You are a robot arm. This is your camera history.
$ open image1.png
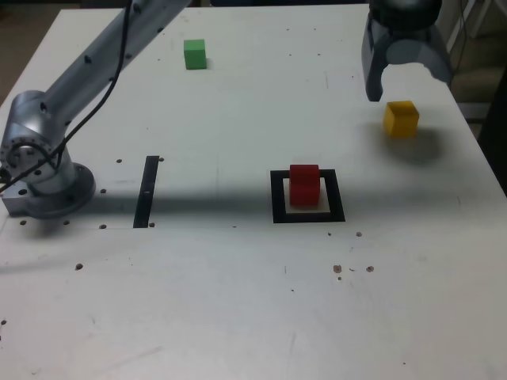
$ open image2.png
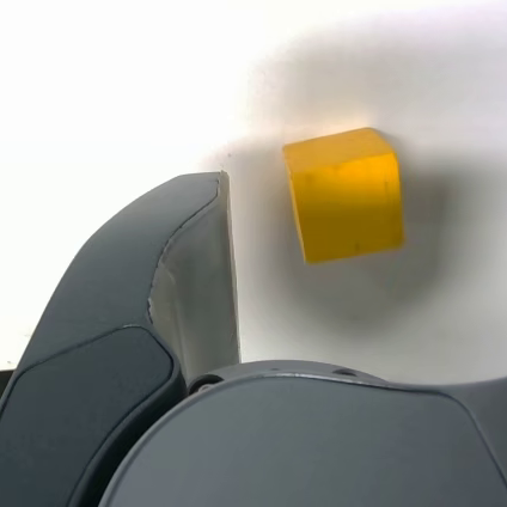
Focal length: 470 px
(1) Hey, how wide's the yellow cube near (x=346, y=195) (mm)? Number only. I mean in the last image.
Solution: 41
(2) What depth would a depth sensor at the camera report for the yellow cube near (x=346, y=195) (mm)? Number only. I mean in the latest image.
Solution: 178
